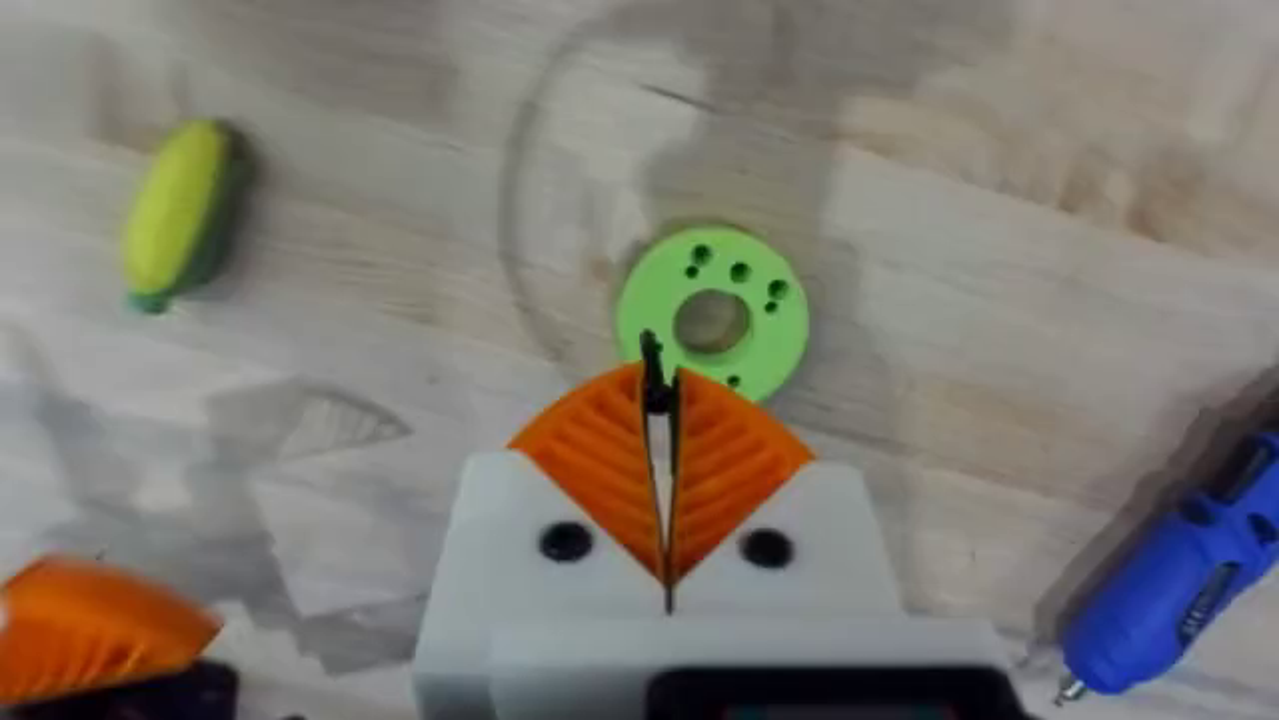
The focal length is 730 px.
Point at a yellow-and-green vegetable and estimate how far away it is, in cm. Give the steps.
Pixel: (178, 207)
Edge pixels: (152, 312), (218, 119)
Size in pixels = √((218 - 152)² + (312 - 119)²) = 204 px
Physical size ≈ 9.3 cm
Distance from the camera = focal length · physical size / size in pixels = 730 · 9.3 / 204 = 33.3 cm
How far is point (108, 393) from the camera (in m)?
0.38
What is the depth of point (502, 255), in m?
0.35
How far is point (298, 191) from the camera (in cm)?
34.0
